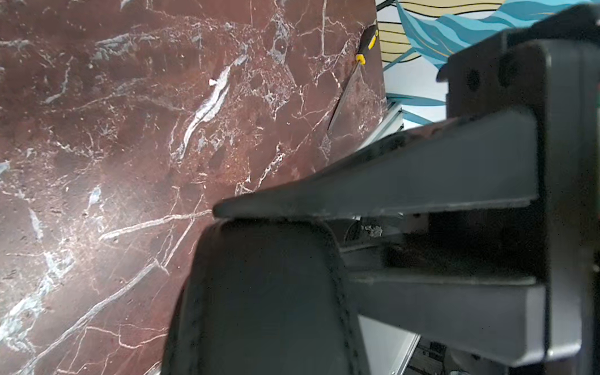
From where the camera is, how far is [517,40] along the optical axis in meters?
0.113

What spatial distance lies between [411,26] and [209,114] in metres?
0.420

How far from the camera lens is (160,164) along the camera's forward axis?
336 mm

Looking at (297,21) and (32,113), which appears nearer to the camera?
(32,113)

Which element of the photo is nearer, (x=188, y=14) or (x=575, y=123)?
(x=575, y=123)

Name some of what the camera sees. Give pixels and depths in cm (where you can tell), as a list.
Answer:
- yellow-handled screwdriver [366,43]: 59.4 cm
- band [254,369]

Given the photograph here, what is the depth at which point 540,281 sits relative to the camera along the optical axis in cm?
9.6

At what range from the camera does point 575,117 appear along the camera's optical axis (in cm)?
9.2

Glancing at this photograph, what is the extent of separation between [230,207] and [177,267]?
0.956 ft

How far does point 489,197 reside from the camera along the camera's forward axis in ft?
0.307

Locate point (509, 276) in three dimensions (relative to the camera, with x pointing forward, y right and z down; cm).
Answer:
(9.5, 5.1, 2.1)

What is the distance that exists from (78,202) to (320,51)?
349 mm

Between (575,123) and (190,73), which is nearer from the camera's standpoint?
(575,123)

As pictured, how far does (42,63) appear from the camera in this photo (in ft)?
0.832

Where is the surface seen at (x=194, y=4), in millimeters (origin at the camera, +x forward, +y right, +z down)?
(347, -97, -154)

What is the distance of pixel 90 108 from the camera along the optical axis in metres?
0.282

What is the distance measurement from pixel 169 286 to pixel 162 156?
0.385 ft

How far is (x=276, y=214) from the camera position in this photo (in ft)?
0.320
